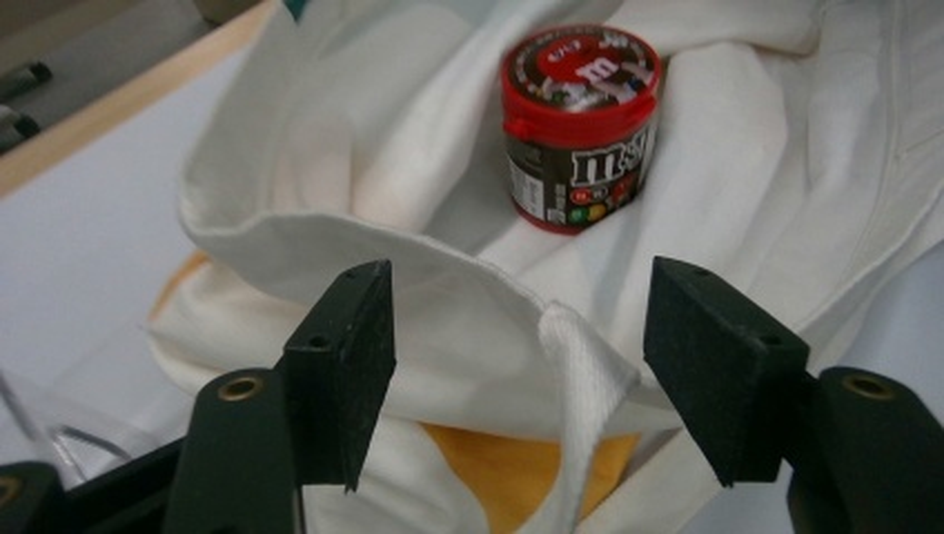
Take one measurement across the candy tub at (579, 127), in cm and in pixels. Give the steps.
Physical span: about 6.3 cm
Edge pixels: (504, 130), (655, 130)
Span in the image = 655 - 504 = 151 px
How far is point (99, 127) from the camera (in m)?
0.39
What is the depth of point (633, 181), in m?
0.22
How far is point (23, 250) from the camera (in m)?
0.28
